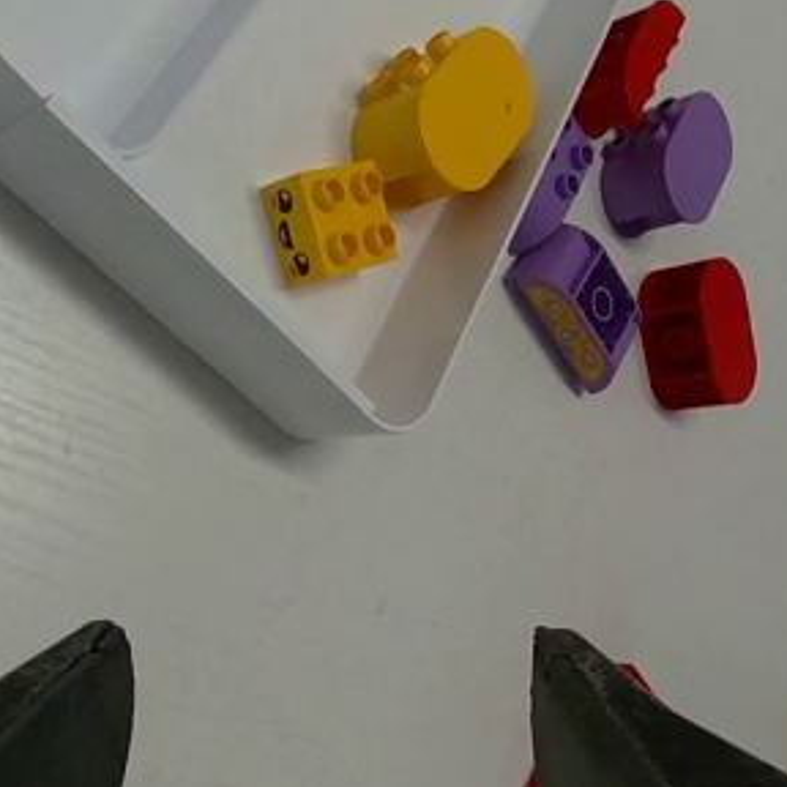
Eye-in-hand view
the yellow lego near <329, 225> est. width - 3.6 centimeters.
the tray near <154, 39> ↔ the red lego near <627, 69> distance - 19.9 centimeters.
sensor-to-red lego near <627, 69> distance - 41.1 centimeters.
